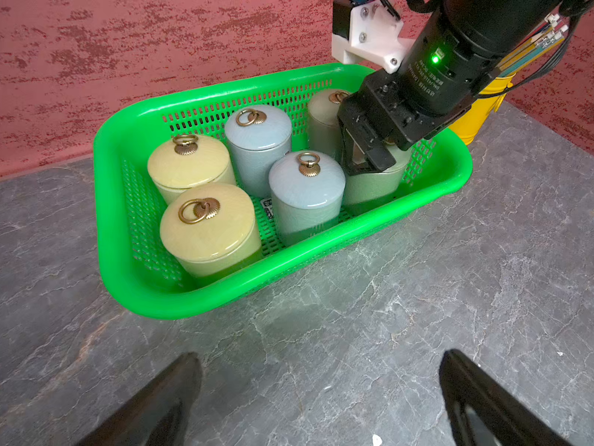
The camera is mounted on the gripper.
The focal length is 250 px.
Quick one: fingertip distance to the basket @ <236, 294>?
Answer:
About 10.5 centimetres from the basket.
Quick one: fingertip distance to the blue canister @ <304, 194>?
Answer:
About 16.4 centimetres from the blue canister @ <304, 194>.
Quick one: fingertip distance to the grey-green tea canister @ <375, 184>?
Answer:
About 22.5 centimetres from the grey-green tea canister @ <375, 184>.
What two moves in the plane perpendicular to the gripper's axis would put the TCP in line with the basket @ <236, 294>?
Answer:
The sideways and vertical offset from the gripper's axis to the basket @ <236, 294> is 6.0 centimetres to the left and 3.8 centimetres down.
